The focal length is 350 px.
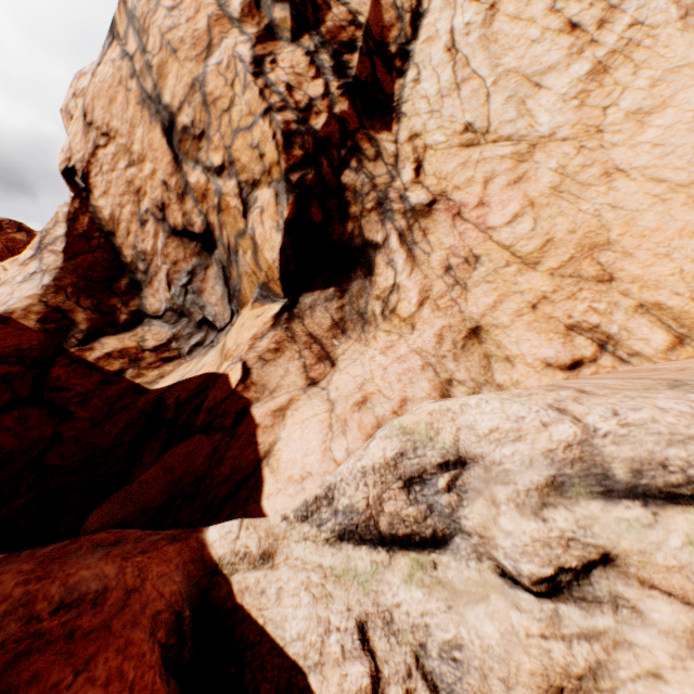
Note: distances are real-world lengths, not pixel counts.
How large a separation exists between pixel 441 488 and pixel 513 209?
321 inches

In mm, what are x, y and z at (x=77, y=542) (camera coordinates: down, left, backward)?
(2178, 2999, -3861)

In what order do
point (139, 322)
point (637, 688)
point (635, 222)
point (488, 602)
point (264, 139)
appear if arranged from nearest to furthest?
1. point (637, 688)
2. point (488, 602)
3. point (635, 222)
4. point (264, 139)
5. point (139, 322)

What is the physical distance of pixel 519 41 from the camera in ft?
37.9

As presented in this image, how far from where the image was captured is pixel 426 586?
4188 millimetres

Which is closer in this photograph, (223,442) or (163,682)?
(163,682)

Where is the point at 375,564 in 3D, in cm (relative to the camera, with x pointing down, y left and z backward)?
(286, -38, -456)

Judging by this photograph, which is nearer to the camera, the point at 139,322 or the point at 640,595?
the point at 640,595

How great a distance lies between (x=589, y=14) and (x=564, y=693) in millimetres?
16728

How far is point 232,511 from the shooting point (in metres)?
6.38

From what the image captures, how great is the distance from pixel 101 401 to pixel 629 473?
1314cm

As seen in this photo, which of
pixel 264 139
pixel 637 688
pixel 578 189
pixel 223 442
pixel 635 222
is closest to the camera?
pixel 637 688

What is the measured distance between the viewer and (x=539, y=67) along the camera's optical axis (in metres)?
11.1

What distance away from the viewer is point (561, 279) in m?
8.20

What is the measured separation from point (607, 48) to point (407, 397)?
1248 cm

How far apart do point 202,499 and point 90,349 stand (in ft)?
29.6

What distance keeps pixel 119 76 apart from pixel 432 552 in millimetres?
19784

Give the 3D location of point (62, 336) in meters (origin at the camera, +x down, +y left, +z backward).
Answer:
(-0.36, 9.87, -12.03)

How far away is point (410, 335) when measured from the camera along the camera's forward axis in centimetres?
905

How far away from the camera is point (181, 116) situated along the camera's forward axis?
12.6 metres

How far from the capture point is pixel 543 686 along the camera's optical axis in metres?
3.18

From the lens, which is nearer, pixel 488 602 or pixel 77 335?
pixel 488 602

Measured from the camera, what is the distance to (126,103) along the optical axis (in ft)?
46.2
